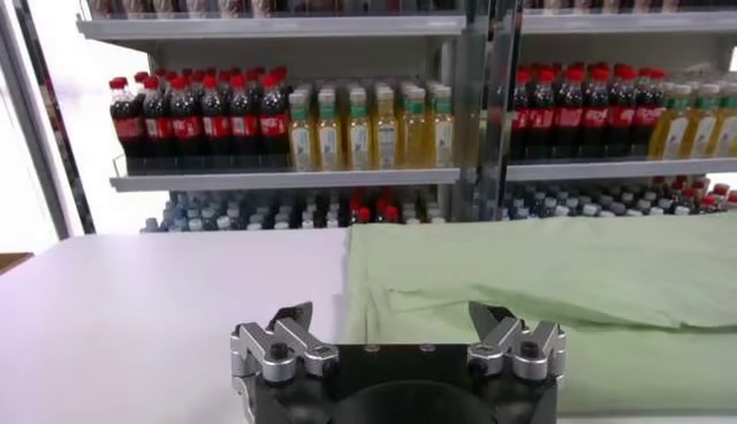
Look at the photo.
- Which is closer to where the photo was taken from, the surface at column 441, row 285 or the surface at column 454, row 205?
- the surface at column 441, row 285
- Which is closer to where the photo was taken from, the surface at column 525, row 256 or the surface at column 592, row 172?
- the surface at column 525, row 256
- Which is closer to where the photo was taken from, the surface at column 582, row 125 or the surface at column 719, row 75?
- the surface at column 582, row 125
